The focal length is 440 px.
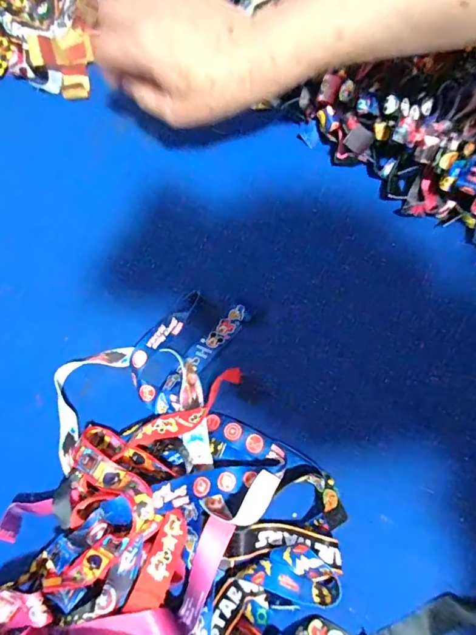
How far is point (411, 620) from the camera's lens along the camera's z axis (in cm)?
31.6

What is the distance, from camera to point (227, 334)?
38.4cm

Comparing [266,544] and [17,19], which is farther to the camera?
[17,19]

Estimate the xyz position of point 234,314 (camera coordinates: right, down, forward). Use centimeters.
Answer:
(-0.3, -0.3, 37.9)

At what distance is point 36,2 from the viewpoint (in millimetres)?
449

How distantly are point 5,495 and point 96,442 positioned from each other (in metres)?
0.26

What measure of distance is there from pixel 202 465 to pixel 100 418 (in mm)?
139

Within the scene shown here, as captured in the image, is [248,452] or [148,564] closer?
[148,564]

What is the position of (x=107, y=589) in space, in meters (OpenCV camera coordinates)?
(-0.091, 0.191, 0.308)

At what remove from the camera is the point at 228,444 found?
345mm

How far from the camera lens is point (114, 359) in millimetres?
370

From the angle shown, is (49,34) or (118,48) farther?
(49,34)

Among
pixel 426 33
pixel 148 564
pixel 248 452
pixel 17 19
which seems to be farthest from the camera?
pixel 17 19

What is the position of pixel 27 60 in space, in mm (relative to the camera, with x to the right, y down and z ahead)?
(-213, -261, 444)

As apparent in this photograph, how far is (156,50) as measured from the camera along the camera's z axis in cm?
31.0

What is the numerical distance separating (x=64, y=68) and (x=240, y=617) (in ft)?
1.72

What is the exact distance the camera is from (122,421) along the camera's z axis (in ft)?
1.43

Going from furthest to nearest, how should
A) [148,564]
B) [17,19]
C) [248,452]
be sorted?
[17,19] > [248,452] > [148,564]

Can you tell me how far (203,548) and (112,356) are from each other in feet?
0.55

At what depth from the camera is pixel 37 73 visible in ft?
1.49

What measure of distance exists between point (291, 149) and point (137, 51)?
0.18 meters

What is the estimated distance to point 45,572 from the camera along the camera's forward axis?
1.044 ft

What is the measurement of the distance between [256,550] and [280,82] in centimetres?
34.1
